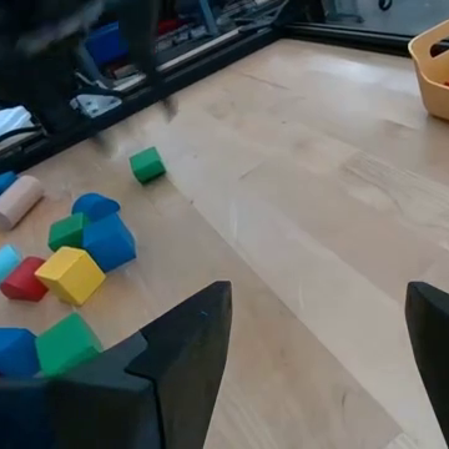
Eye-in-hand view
* **wrist cam up-down from the gripper's centerline to the green cube at x=69, y=343:** 0.10 m down
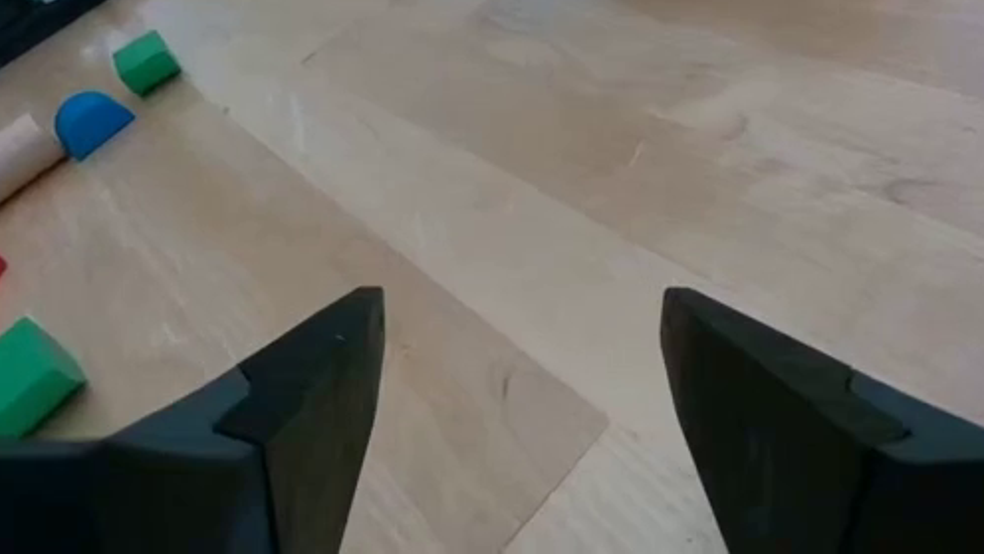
* **wrist cam up-down from the gripper's centerline to the small green cube at x=18, y=378:** 0.07 m down
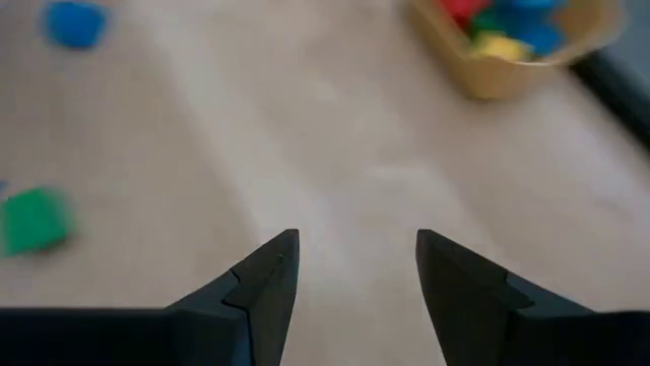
* **wrist cam up-down from the gripper's centerline to the blue half-round block at x=75, y=19:** 0.09 m up
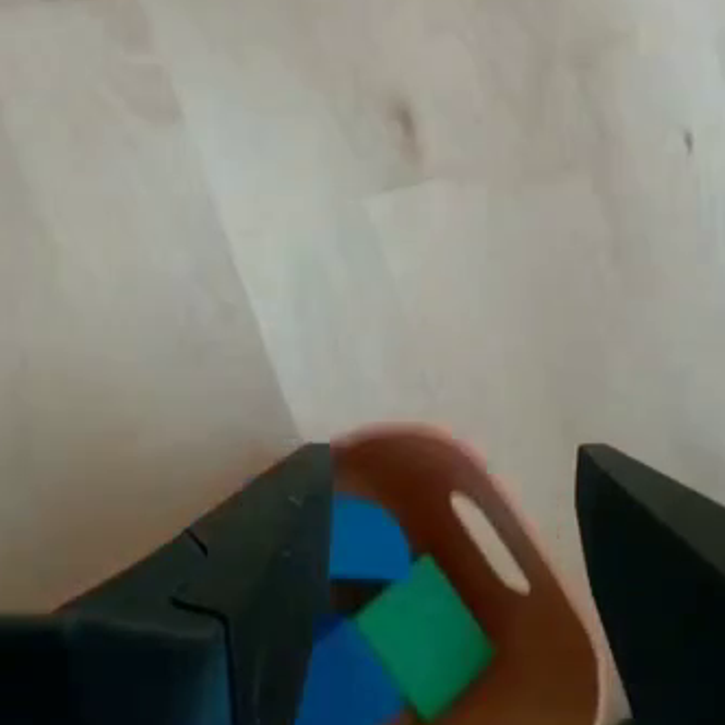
* **wrist cam up-down from the gripper's centerline to the orange bin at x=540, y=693:** 0.10 m down
